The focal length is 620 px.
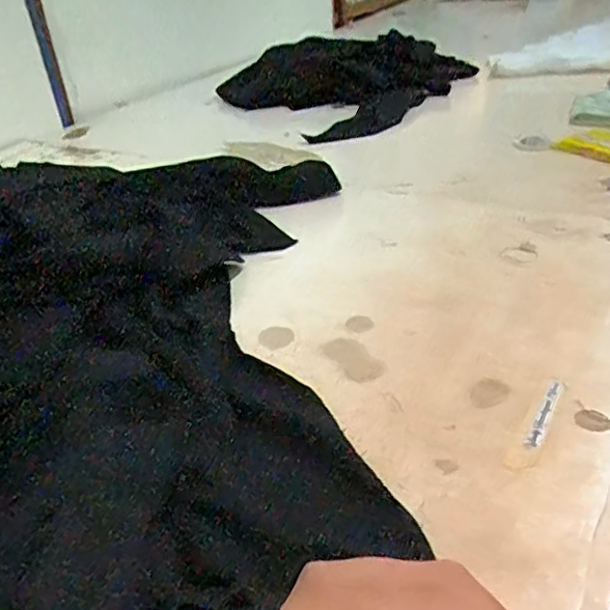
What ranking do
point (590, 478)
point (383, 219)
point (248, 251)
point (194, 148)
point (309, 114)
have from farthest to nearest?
point (194, 148)
point (309, 114)
point (383, 219)
point (248, 251)
point (590, 478)

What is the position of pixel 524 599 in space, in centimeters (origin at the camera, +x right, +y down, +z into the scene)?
(13.0, 17.4, 36.6)

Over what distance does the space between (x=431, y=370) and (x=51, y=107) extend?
111.1 centimetres

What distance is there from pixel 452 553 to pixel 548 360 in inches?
8.88

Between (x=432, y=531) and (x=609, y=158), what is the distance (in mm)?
692

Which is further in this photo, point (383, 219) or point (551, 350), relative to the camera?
point (383, 219)

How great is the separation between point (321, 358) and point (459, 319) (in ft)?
0.493

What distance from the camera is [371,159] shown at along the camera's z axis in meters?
1.365

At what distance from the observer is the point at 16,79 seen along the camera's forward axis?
4.149 feet

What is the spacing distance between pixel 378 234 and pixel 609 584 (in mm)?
504

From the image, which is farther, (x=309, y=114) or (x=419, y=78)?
(x=309, y=114)

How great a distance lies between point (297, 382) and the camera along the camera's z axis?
0.554 meters

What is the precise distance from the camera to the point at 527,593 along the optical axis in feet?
1.210

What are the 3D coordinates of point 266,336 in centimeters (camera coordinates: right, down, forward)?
(-3.8, 3.1, 61.0)

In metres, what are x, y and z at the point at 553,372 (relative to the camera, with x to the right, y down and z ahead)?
(0.216, 0.059, 0.540)

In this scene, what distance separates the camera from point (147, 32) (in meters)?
1.355

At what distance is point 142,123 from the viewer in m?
1.447

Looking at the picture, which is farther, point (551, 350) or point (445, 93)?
point (445, 93)

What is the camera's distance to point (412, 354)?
1.893 feet

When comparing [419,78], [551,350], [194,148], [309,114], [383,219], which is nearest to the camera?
[551,350]

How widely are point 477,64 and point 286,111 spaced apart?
518 millimetres

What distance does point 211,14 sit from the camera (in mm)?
1225

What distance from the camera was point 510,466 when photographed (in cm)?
45.8
